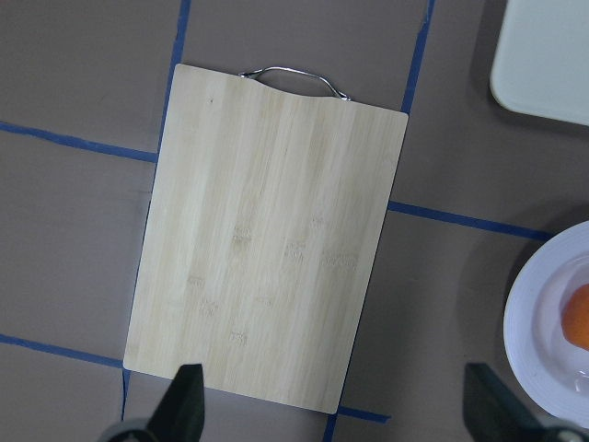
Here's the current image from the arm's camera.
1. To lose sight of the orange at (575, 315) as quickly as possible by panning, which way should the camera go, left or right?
left
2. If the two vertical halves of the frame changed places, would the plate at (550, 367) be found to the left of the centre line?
yes
